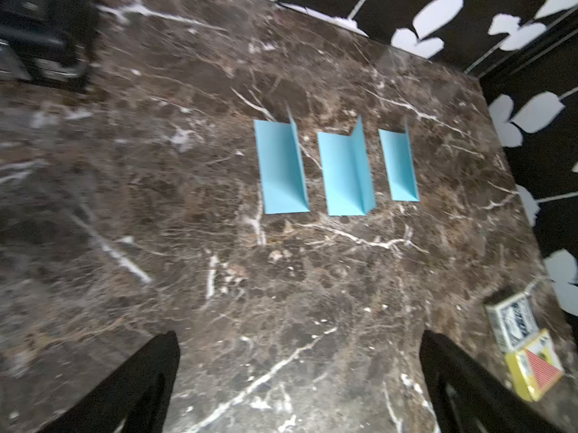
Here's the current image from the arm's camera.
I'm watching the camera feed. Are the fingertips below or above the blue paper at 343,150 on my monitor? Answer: Below
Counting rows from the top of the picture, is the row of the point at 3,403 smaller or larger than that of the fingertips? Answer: Larger
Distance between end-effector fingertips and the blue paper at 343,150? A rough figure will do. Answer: 32 centimeters
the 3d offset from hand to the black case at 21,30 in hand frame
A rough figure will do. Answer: Left by 22 centimeters, then up by 11 centimeters, then forward by 17 centimeters
